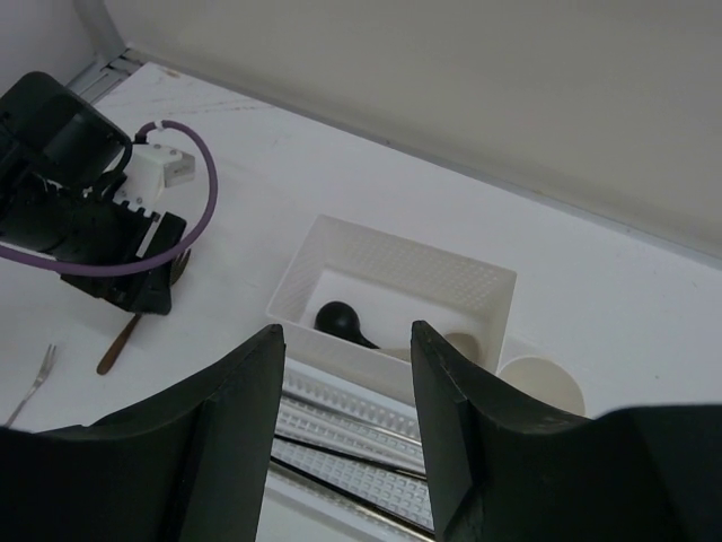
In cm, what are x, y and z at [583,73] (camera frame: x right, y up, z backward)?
(22.6, 20.5, -45.2)

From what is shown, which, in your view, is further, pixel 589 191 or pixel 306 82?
pixel 306 82

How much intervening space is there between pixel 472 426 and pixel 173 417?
0.158 ft

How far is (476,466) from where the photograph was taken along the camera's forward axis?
0.063 m

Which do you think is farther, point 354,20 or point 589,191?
point 589,191

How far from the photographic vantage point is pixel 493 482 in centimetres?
5.6

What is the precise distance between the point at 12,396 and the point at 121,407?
0.112m

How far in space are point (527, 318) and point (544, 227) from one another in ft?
0.436

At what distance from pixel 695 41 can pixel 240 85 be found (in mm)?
581

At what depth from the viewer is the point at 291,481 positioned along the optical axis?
1.311 ft

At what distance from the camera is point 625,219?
0.571 meters

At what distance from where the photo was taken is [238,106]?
670 millimetres

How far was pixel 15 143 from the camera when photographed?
28.6cm

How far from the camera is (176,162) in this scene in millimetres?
408

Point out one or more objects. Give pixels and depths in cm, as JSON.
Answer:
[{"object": "cream cup", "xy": [545, 382], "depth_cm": 38.7}, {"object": "white box", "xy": [451, 271], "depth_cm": 44.1}, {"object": "black spoon", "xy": [339, 318], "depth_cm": 45.4}]

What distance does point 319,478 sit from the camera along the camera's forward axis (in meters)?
0.401

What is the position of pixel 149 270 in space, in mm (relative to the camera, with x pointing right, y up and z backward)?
(-193, 3, -400)

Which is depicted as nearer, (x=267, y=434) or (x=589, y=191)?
(x=267, y=434)
